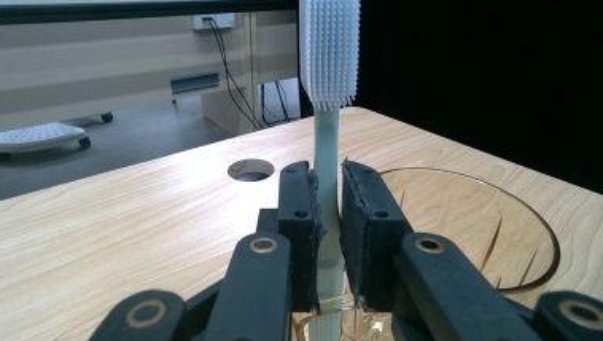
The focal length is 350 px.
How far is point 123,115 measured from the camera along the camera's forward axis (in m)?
2.10

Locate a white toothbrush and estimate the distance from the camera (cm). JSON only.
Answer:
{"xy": [328, 101], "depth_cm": 9.2}

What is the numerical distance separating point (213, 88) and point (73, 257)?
1335 mm

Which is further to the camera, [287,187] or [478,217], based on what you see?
[478,217]

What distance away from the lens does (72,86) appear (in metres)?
1.18

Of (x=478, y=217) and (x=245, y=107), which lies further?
(x=245, y=107)

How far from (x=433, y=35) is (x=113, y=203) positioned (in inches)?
41.31

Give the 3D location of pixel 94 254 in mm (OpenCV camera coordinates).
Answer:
(-155, 63, 252)

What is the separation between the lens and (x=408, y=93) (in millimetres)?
1205

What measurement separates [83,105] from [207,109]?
32.26 inches

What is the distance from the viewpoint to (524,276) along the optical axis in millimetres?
141

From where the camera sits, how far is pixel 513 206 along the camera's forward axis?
0.15 m

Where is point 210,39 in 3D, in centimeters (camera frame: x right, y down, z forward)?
(-36.9, -53.3, 139.1)

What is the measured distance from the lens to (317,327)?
0.10 metres

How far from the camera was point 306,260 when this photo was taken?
8.0 cm

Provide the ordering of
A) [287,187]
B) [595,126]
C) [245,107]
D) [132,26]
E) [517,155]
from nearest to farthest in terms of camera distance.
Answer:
[287,187] → [595,126] → [517,155] → [132,26] → [245,107]

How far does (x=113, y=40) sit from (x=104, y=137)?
78.6 centimetres

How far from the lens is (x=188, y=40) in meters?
1.34
